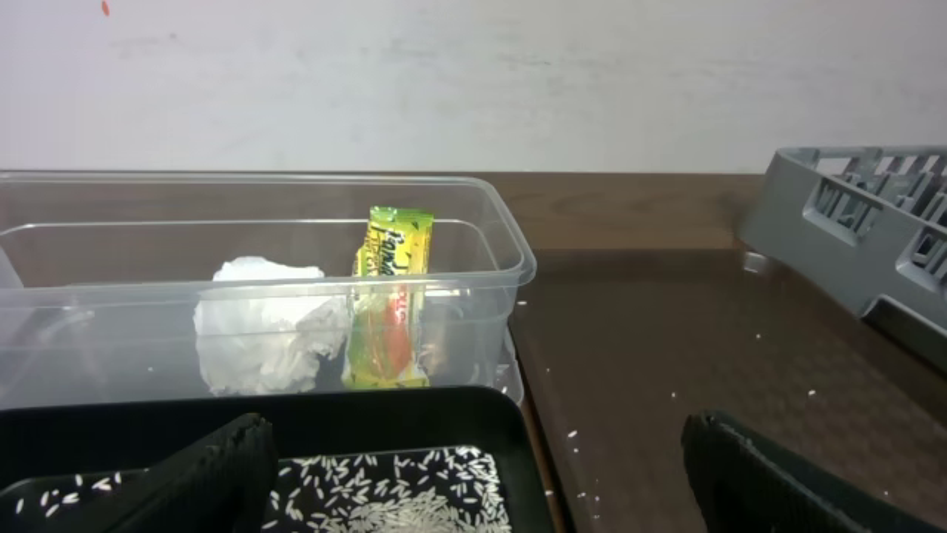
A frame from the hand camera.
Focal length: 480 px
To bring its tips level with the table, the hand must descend 6.1 inches.
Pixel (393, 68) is 4.6 inches above the table.
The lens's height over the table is 9.3 inches.
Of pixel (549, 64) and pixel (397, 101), pixel (397, 101) is lower.
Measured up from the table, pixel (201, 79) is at 3.7 inches.
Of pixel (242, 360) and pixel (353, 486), pixel (353, 486) is lower.
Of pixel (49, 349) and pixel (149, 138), pixel (49, 349) is higher.
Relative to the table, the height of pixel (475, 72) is 4.6 inches.
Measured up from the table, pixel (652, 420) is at 0.0 inches.
